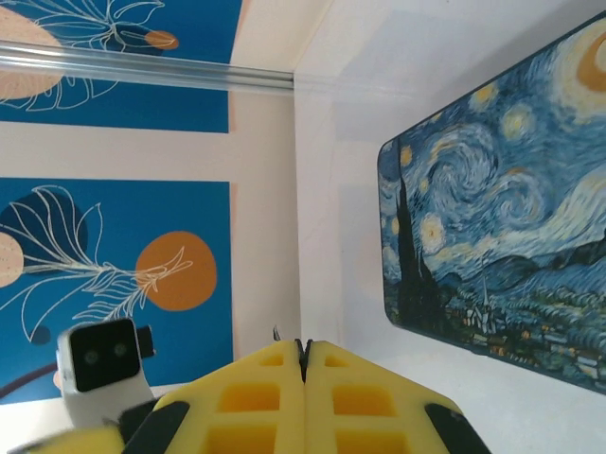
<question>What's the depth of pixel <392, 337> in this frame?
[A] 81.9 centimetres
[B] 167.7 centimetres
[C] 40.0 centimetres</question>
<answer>C</answer>
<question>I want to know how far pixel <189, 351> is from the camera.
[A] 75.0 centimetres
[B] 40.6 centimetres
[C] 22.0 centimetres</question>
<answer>A</answer>
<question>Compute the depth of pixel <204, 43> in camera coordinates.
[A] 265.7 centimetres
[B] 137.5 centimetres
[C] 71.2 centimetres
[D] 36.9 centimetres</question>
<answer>C</answer>
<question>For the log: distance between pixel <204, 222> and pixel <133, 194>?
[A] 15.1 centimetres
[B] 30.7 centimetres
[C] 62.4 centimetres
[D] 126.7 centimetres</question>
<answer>A</answer>
